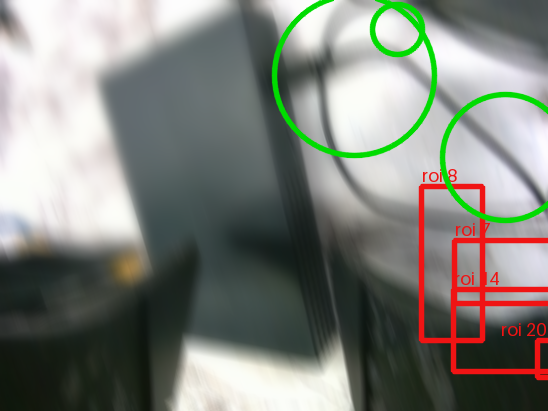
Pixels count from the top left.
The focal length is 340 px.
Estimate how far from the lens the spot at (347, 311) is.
4.5 inches.
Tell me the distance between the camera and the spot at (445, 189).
5.1 inches.
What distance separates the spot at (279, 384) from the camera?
8.1 inches.
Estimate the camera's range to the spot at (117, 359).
3.0 inches.
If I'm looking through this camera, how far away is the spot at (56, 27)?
8.8 inches.
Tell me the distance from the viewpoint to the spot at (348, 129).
5.6 inches.
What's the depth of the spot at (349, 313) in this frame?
4.3 inches.
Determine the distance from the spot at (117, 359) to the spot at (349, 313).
2.7 inches.
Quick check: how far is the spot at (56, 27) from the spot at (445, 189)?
10.2 inches.
